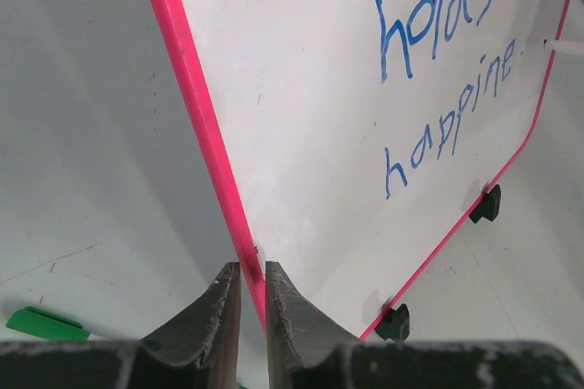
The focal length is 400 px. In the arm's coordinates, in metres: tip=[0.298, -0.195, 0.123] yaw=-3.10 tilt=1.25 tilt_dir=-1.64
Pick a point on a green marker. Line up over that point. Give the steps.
Green marker: pixel (45, 324)
Where the gripper would land: (194, 316)
Error right in the picture ≈ -0.090 m
Error up in the picture ≈ -0.008 m
Picture right, in the arm's axes = (cos(yaw), sin(yaw)) = (cos(-3.10), sin(-3.10)) = (-0.999, -0.042)
Picture up, in the arm's axes = (-sin(yaw), cos(yaw)) = (0.042, -0.999)
Move = error right · picture right + error up · picture up = -0.090 · (-0.999, -0.042) + (-0.008) · (0.042, -0.999) = (0.090, 0.012) m
Goal = tip + move = (0.298, -0.195) + (0.090, 0.012) = (0.388, -0.183) m
Length of the move = √(0.090² + 0.012²) = 0.091 m
Lined up already (within 0.02 m)? 0.091 ≥ 0.02, so no
